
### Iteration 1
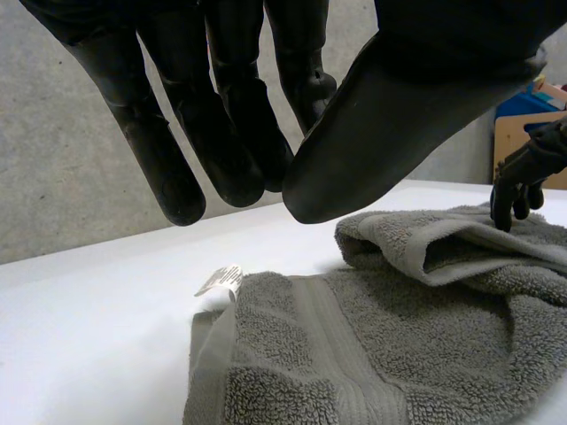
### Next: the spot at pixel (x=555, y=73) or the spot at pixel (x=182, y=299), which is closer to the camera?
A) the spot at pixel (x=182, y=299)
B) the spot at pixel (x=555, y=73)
A)


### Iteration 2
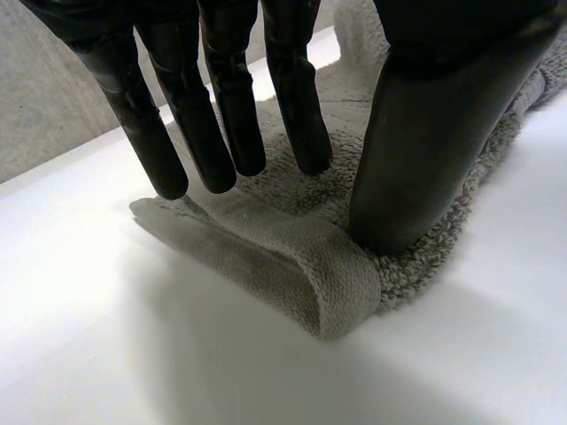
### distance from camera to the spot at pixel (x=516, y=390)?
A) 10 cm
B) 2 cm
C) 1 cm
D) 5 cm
A)

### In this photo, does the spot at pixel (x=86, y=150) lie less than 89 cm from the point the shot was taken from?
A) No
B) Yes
B)


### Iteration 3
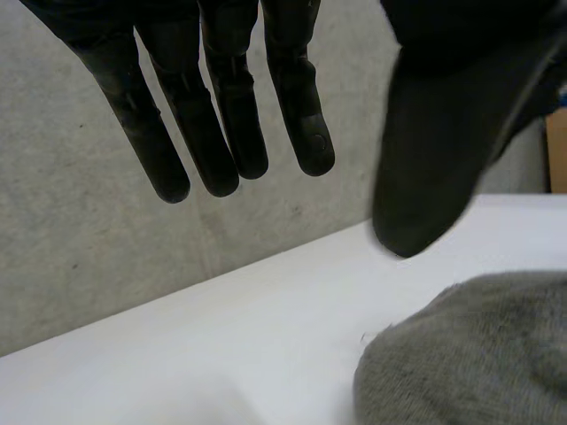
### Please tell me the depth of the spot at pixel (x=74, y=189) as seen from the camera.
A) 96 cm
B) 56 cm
B)

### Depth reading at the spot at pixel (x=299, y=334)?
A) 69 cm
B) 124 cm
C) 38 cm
C)

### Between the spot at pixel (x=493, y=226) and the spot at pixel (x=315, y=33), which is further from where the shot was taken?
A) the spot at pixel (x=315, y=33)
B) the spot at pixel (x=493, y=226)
A)

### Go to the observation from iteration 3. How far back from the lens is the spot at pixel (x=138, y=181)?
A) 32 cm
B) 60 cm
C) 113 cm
B)

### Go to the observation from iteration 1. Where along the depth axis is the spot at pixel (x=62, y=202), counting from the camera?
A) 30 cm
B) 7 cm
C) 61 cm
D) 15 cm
C)

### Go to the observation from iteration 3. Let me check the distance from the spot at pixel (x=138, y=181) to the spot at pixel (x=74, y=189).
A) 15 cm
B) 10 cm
B)

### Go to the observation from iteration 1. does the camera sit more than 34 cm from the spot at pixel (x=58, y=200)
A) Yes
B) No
A)

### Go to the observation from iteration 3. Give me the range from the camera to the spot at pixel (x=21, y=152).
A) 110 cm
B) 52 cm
B)

